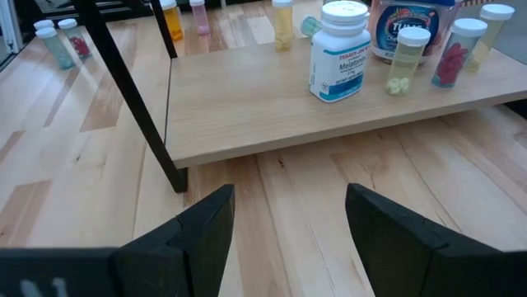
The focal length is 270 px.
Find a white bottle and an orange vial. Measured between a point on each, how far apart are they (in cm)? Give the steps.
White bottle: pixel (341, 41), depth: about 23.1 cm
Orange vial: pixel (176, 29), depth: about 49.9 cm
Offset across the image: about 27.1 cm
Depth offset = 49.9 - 23.1 = 26.8 cm
Distance = sqrt(offset across the image^2 + depth offset^2) = sqrt(27.1^2 + 26.8^2) = 38.1 cm
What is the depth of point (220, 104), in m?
0.285
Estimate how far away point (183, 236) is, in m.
0.064
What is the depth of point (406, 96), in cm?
27.6
